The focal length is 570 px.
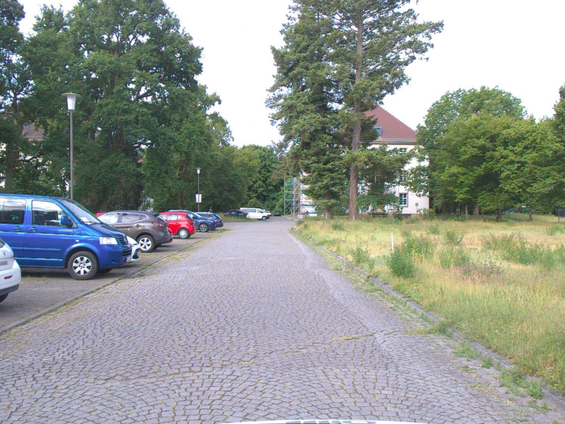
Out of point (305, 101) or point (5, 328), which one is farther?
point (305, 101)

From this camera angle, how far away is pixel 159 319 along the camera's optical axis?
27.1 feet

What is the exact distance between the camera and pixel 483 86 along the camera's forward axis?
7648cm

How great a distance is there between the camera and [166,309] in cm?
915

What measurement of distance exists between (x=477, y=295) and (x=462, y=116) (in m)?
69.7

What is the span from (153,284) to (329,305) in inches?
184

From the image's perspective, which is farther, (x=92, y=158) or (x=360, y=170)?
(x=92, y=158)

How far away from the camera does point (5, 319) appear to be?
29.3ft

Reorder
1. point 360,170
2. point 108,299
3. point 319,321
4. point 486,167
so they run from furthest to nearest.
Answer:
1. point 486,167
2. point 360,170
3. point 108,299
4. point 319,321

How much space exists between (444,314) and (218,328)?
3.24 m

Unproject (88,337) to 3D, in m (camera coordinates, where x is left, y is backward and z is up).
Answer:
(2.44, -7.28, -1.51)

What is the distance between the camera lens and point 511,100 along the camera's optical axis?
75102 millimetres

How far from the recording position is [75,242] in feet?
45.3

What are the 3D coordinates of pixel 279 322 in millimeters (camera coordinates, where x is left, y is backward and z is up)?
(48, -7966, -1465)

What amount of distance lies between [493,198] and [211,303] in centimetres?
5379

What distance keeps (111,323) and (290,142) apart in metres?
52.5

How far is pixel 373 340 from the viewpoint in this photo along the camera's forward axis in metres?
7.01

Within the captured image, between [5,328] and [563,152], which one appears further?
[563,152]

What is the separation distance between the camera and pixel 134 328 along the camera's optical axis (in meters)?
7.75

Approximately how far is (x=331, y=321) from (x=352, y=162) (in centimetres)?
4449

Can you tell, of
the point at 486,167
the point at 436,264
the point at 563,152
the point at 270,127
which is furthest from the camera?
the point at 270,127

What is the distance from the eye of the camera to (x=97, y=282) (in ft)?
44.9

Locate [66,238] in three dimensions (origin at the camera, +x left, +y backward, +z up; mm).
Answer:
(5168, -13824, -604)
